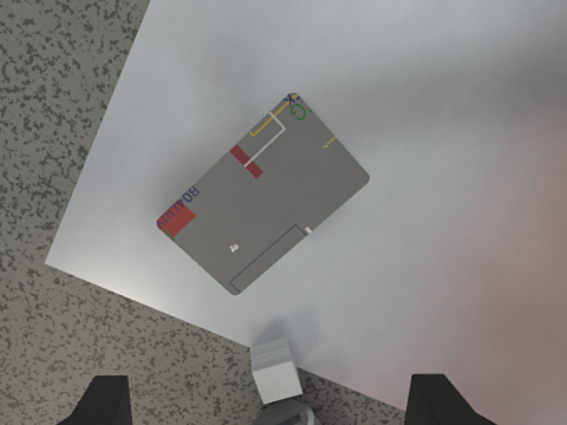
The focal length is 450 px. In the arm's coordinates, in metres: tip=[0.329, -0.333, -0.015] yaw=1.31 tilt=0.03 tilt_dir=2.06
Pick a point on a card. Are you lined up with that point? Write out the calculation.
Card: pixel (264, 196)
Where the gripper would land: (253, 276)
Gap right in the picture ≈ 0.004 m
Gap up in the picture ≈ 0.040 m
Picture right, in the arm's axes = (cos(yaw), sin(yaw)) = (cos(1.31), sin(1.31)) = (0.258, 0.966)
Picture up, in the arm's axes = (-sin(yaw), cos(yaw)) = (-0.966, 0.258)
Move = gap right · picture right + gap up · picture up = 0.004 · (0.258, 0.966) + 0.040 · (-0.966, 0.258) = (-0.038, 0.014) m
Goal = tip + move = (0.329, -0.333) + (-0.038, 0.014) = (0.291, -0.319) m
Distance to move = √((-0.038)² + 0.014²) = 0.040 m
Lined up (within 0.02 m)? 0.040 ≥ 0.02, so no
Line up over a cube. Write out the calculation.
Cube: pixel (274, 371)
Where the gripper would land: (253, 276)
Gap right in the picture ≈ 0.010 m
Gap up in the picture ≈ -0.040 m
Picture right, in the arm's axes = (cos(yaw), sin(yaw)) = (cos(1.31), sin(1.31)) = (0.258, 0.966)
Picture up, in the arm's axes = (-sin(yaw), cos(yaw)) = (-0.966, 0.258)
Move = gap right · picture right + gap up · picture up = 0.010 · (0.258, 0.966) + (-0.040) · (-0.966, 0.258) = (0.041, -0.001) m
Goal = tip + move = (0.329, -0.333) + (0.041, -0.001) = (0.370, -0.334) m
Distance to move = √(0.041² + (-0.001)²) = 0.041 m
Lined up before moving (within 0.02 m)? 0.041 ≥ 0.02, so no
